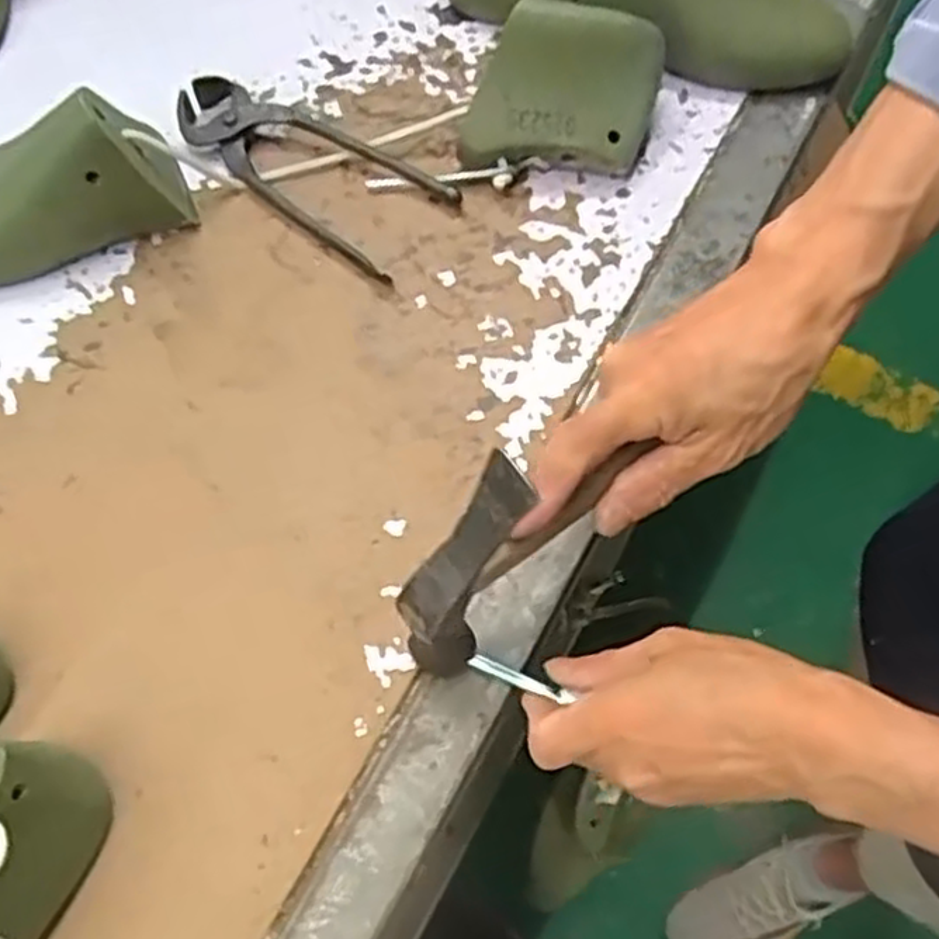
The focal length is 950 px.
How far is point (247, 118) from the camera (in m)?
0.529
